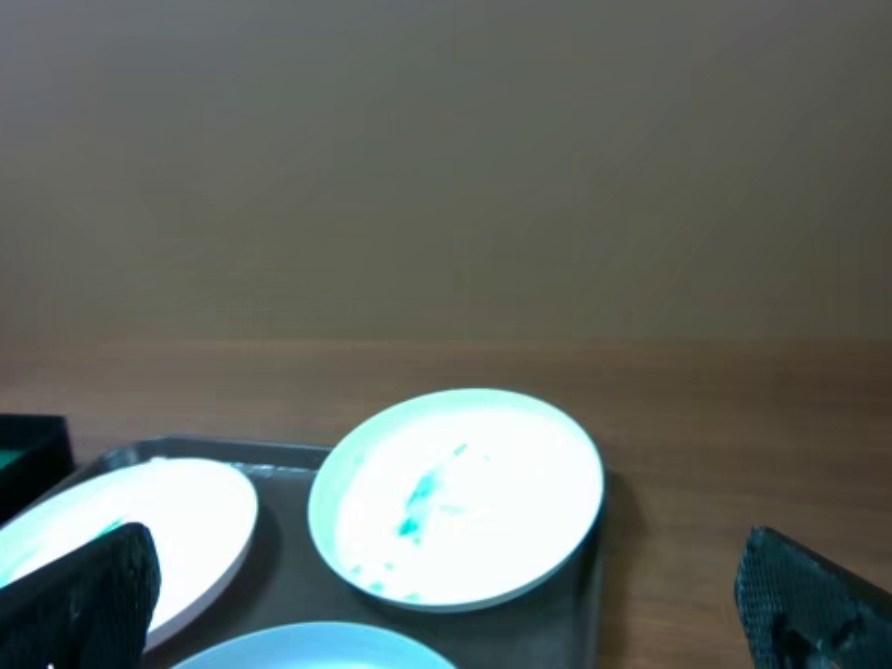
Question: Is the separation between the streaked plate at pixel (307,638) and the tool tip below 120 millimeters? (yes/no)
Answer: No

Question: Are my fingertips within 530 millimeters of the tray at pixel (537,630)? (yes/no)
Answer: Yes

